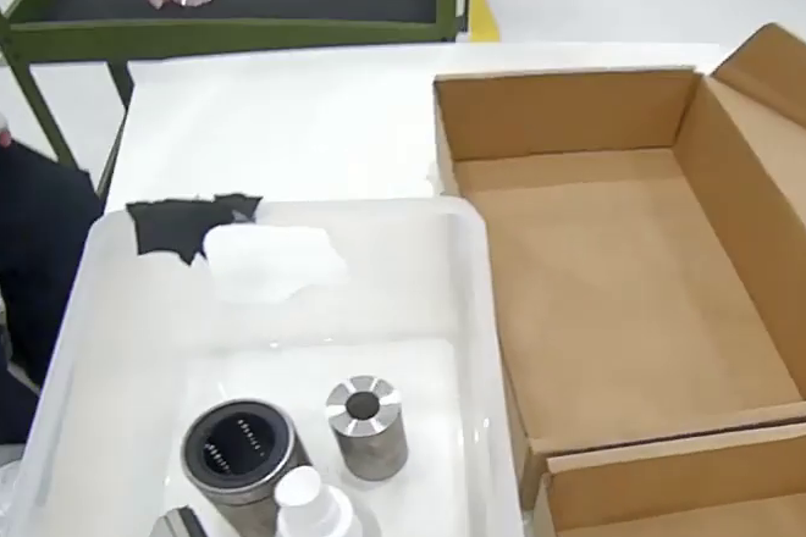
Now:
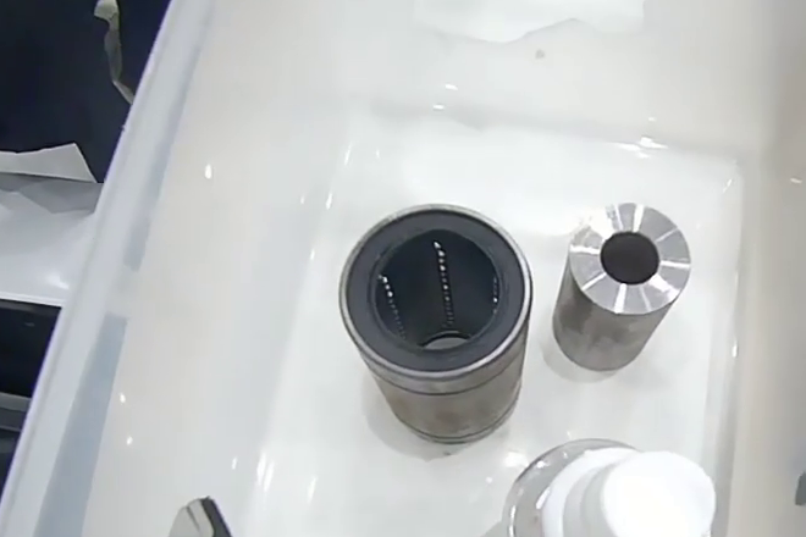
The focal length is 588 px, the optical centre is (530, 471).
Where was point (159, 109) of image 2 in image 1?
[64, 379]
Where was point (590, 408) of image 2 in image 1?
[377, 502]
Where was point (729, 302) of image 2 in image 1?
[457, 419]
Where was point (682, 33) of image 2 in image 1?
[377, 278]
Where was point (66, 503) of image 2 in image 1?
out of view
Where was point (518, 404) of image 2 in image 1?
hidden
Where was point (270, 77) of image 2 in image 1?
[130, 349]
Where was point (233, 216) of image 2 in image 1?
[114, 432]
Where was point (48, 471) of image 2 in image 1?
out of view
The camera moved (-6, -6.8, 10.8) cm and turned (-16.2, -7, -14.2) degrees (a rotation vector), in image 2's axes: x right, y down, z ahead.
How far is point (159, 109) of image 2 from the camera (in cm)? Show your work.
Same point in image 1: (64, 379)
Lens distortion: too large to triangulate
Depth ~ 13.2 cm
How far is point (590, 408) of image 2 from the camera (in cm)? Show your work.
Same point in image 1: (377, 502)
Lens distortion: small
Without the rotation = (377, 502) rotated by (16.2, 7, 14.2) degrees = (466, 306)
Disparity in x = 466 - 590 = -124 px
Pixels from centre = 466 - 530 = -64 px
Depth = (focal length * move right - pixels from centre * move ahead) / disparity = (588 * (-6) - (-64) * 10.8) / (-124) = (-3528 - (-691.2)) / (-124) = -2836.8 / (-124) = 22.9 cm
